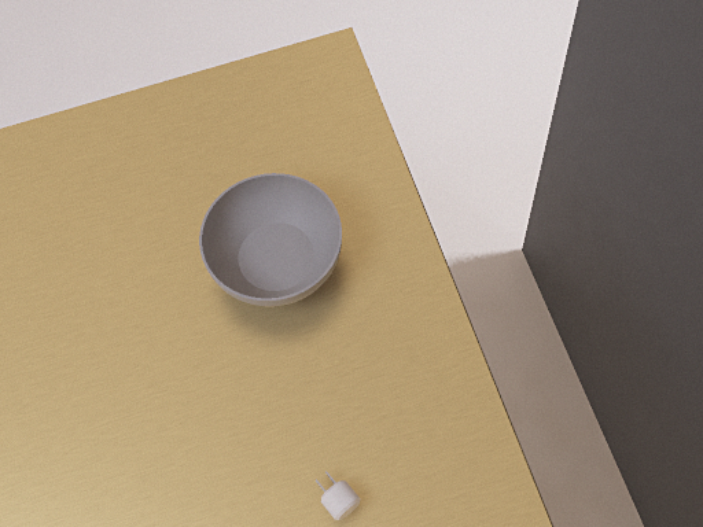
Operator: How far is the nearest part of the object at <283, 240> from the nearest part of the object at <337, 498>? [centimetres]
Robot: 17.6 cm
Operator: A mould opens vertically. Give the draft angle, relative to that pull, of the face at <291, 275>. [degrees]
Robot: 90°
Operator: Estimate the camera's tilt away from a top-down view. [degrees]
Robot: 26°
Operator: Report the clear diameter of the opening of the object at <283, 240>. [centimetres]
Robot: 14.5 cm
